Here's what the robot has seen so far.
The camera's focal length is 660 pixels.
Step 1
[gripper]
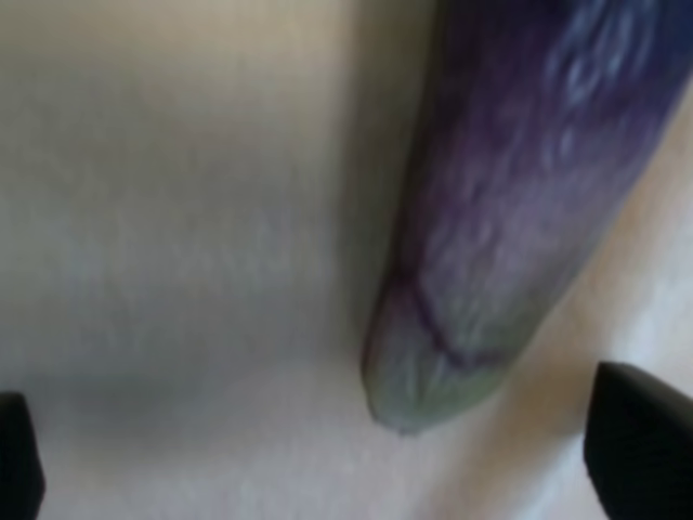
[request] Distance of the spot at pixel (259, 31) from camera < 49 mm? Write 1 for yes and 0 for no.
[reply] 0
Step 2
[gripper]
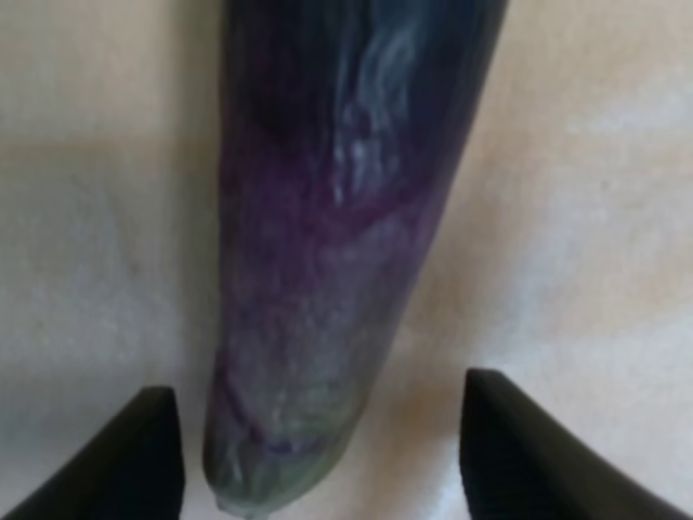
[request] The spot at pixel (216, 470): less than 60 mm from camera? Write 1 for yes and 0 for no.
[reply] 0
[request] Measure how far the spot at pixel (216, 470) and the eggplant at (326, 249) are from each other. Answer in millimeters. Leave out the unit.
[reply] 48
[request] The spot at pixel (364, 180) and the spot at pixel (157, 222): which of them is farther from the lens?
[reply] spot at pixel (157, 222)
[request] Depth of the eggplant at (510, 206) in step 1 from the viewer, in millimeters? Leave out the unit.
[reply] 91
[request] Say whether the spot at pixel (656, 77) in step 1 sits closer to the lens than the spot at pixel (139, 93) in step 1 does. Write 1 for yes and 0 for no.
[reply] 1
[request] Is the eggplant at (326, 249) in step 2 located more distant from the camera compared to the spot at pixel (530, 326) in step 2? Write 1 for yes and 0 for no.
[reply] 0
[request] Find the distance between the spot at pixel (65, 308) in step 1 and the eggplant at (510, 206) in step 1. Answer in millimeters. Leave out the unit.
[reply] 79
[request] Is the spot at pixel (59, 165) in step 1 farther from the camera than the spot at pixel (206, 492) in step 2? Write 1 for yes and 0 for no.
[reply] 0
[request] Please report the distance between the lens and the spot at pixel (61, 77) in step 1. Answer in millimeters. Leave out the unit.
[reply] 109
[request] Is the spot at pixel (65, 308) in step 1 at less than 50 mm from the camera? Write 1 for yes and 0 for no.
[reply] 0
